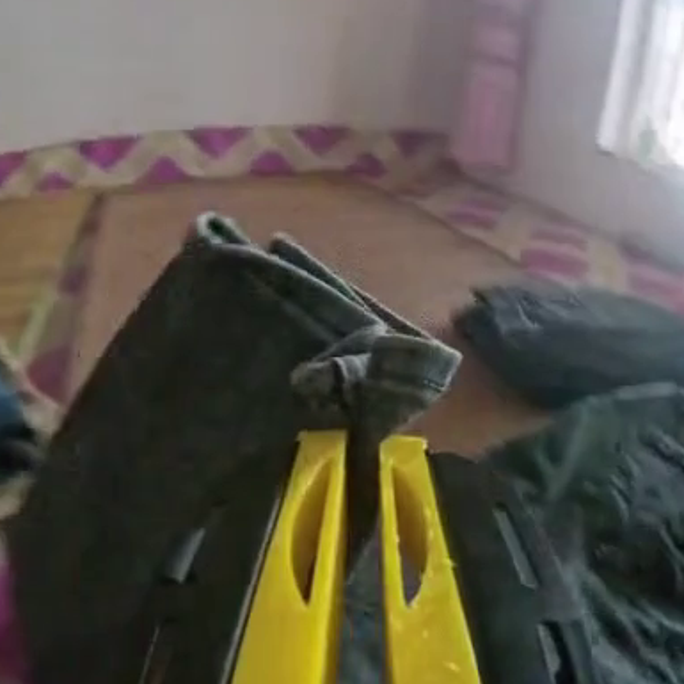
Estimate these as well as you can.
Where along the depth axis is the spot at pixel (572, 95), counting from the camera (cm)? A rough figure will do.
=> roughly 174 centimeters
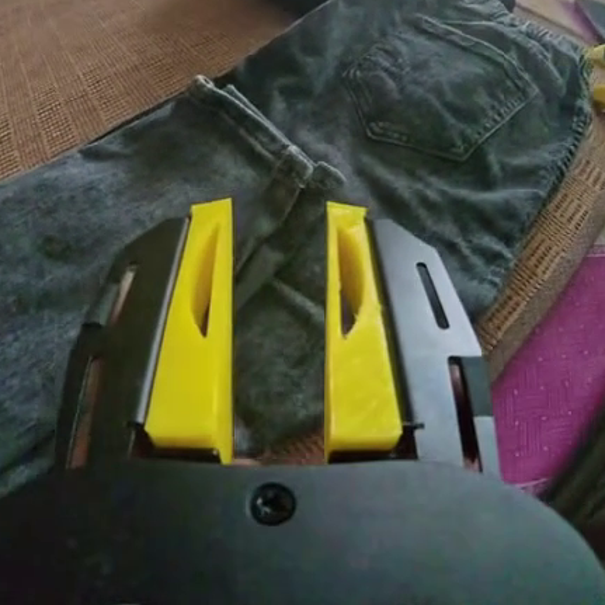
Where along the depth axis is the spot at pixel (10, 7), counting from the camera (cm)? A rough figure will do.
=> roughly 53 centimeters
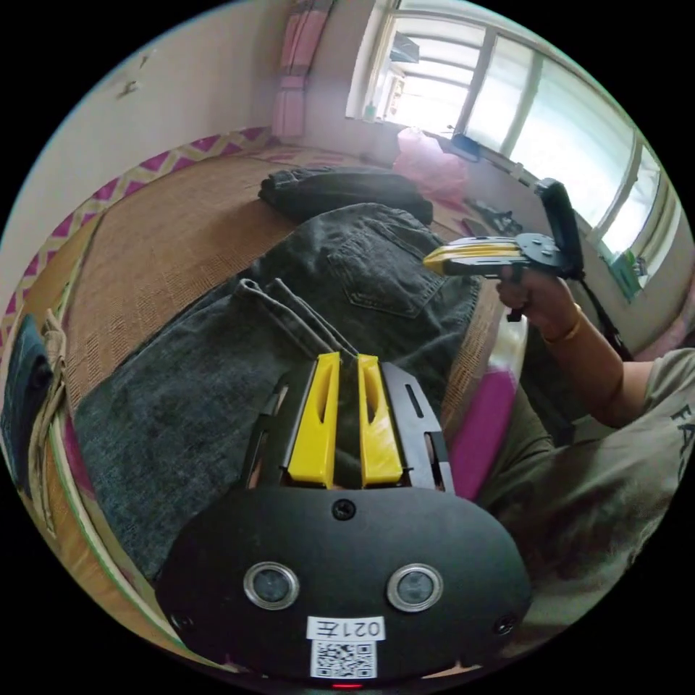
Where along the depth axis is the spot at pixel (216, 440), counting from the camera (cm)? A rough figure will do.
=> roughly 16 centimeters
